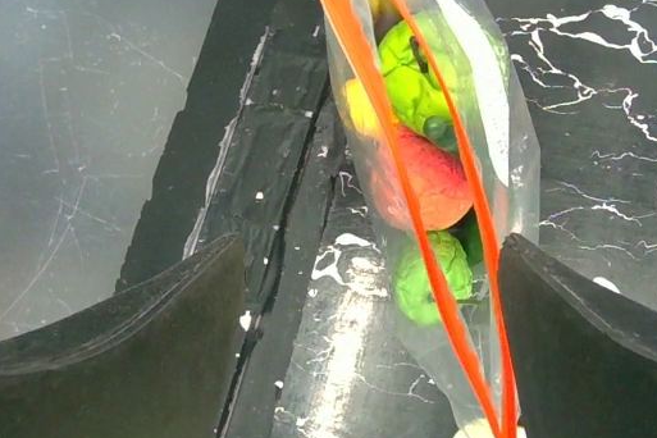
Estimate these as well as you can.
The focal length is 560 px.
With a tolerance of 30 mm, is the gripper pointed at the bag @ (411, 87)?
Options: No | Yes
No
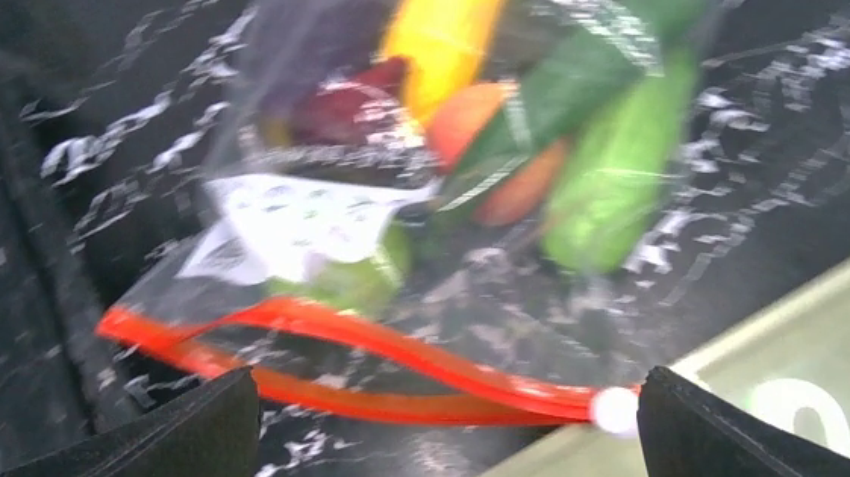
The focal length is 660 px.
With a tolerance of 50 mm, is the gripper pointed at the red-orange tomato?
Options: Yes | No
Yes
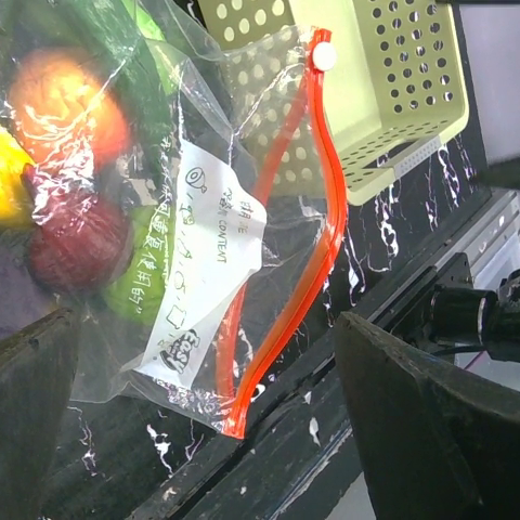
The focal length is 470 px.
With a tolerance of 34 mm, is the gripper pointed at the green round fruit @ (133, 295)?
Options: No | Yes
No
